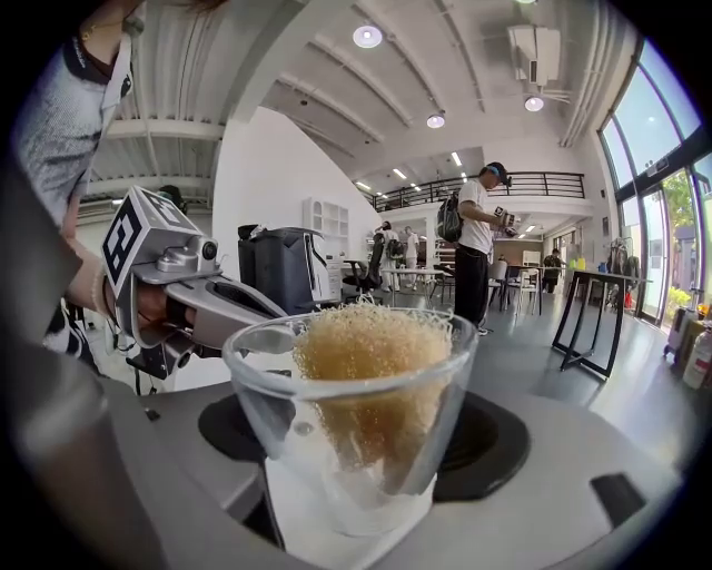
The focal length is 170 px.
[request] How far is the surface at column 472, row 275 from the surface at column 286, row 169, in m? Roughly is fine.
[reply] 3.15 m
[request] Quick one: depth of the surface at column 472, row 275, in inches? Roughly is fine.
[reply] 50 in
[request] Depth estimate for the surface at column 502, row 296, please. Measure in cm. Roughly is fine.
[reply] 218 cm
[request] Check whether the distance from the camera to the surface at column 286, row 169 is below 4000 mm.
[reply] yes
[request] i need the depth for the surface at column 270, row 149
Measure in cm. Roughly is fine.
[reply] 211 cm
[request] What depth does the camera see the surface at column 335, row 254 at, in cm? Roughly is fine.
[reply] 337 cm
